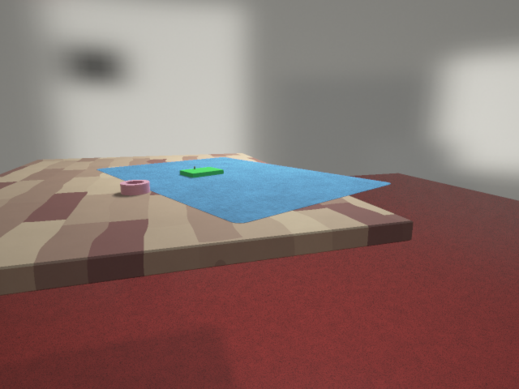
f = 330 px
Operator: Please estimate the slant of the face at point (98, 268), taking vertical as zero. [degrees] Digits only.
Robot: 0
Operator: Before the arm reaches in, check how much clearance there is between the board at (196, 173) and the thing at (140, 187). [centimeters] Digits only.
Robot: 13.9
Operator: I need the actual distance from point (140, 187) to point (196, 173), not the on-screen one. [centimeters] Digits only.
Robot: 18.4
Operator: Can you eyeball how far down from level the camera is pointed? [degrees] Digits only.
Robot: 13
